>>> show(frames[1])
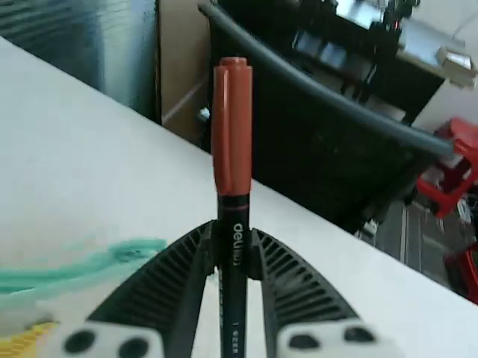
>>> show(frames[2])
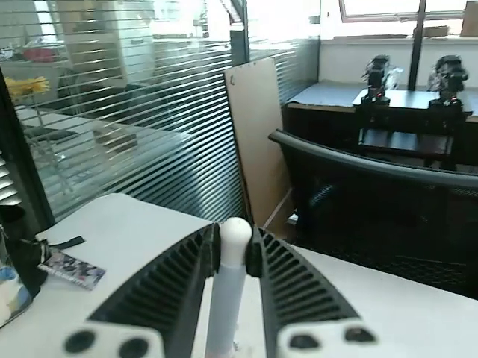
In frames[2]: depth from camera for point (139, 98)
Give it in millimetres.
around 958mm
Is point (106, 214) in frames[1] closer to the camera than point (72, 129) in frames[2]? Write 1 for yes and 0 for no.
1
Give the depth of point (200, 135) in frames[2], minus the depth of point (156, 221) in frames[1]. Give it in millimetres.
746mm
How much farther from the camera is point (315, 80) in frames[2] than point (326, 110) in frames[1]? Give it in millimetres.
1455mm
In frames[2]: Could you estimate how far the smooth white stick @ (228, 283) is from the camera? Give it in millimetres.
around 136mm
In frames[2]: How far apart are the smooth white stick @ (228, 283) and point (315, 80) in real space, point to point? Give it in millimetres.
around 2041mm
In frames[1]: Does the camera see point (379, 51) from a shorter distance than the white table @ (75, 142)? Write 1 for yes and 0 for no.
0
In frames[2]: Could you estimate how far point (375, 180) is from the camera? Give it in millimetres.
around 621mm
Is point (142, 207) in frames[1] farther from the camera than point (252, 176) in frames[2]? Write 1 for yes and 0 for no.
0
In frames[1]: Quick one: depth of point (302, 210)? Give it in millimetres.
around 587mm
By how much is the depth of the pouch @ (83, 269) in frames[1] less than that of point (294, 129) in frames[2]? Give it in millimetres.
1397mm
